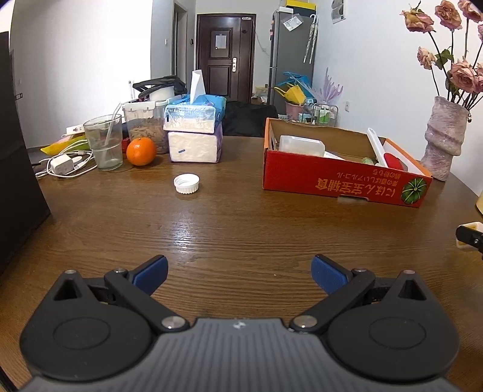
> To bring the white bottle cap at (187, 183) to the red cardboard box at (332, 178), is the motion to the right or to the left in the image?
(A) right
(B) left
A
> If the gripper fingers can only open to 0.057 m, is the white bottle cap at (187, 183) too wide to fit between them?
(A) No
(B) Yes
A
